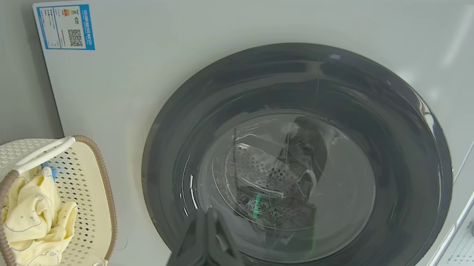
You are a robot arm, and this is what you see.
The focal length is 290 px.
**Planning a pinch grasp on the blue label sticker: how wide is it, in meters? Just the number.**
0.061

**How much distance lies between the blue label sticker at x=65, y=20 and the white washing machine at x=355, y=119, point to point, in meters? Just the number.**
0.449

